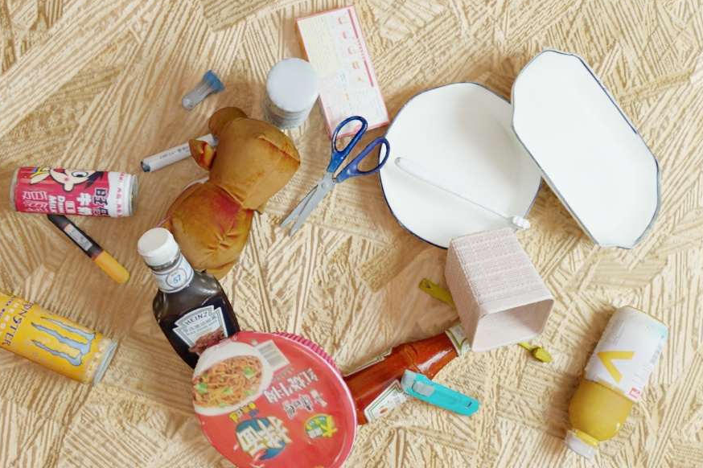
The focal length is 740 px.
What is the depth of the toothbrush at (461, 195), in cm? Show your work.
Edges: (394, 160), (529, 228)
Physical size across the view ~ 17.9 cm
Size in the image = sqrt((529 - 394)**2 + (228 - 160)**2) = 151 px
Distance from the camera = focal length * physical size / size in the image = 740 * 17.9 / 151 = 87.7 cm
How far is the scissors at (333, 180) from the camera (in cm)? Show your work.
Edges: (288, 233), (384, 137)
Physical size across the view ~ 16.4 cm
Size in the image = sqrt((384 - 288)**2 + (233 - 137)**2) = 136 px
Distance from the camera = focal length * physical size / size in the image = 740 * 16.4 / 136 = 89.2 cm
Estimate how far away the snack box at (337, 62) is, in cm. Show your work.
Edges: (331, 10), (369, 129)
Physical size across the view ~ 15.4 cm
Size in the image = sqrt((369 - 331)**2 + (129 - 10)**2) = 125 px
Distance from the camera = focal length * physical size / size in the image = 740 * 15.4 / 125 = 91.2 cm
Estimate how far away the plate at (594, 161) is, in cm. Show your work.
Edges: (525, 65), (648, 231)
Physical size across the view ~ 25.5 cm
Size in the image = sqrt((648 - 525)**2 + (231 - 65)**2) = 207 px
Distance from the camera = focal length * physical size / size in the image = 740 * 25.5 / 207 = 91.2 cm
